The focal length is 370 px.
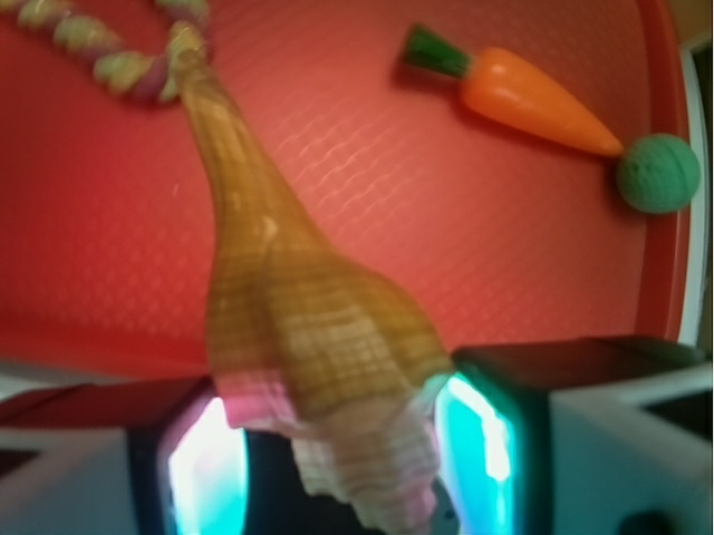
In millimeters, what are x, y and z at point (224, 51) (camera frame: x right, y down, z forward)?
(-57, -111, 178)

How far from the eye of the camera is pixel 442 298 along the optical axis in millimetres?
190

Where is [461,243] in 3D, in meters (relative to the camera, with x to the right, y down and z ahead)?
(0.064, -0.015, 0.191)

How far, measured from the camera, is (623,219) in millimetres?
199

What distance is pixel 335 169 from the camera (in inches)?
7.26

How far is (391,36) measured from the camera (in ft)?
0.61

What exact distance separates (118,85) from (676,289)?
31.7 cm

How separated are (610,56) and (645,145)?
0.208 ft

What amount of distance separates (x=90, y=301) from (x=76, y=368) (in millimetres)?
33

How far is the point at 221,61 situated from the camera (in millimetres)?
178

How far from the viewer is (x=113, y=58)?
0.553ft

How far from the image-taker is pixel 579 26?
0.644 feet

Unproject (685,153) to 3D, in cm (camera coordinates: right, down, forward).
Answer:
(18.1, -6.3, 17.2)

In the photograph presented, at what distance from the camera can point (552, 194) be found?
0.20m

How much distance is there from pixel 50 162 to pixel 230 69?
10.0cm

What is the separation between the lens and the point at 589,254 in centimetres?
19.8

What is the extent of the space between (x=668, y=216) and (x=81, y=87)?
0.32 meters

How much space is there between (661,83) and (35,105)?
1.148 ft
